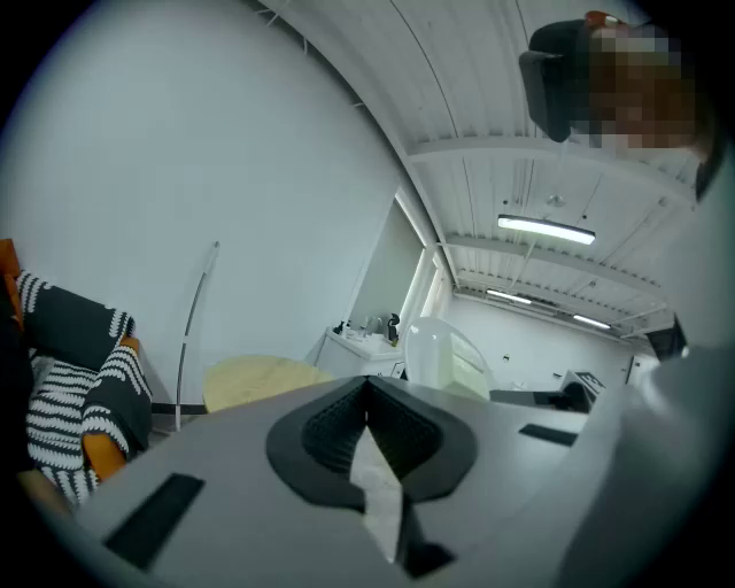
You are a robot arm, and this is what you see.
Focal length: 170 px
> If you stretched a string from the spot at pixel column 436, row 269 straight to the spot at pixel column 404, row 314, how long would it be? Use a full sentence.
The distance separating the spot at pixel column 436, row 269 and the spot at pixel column 404, row 314 is roughly 1.56m.
> Do you have the table in sight? (Y/N)
Y
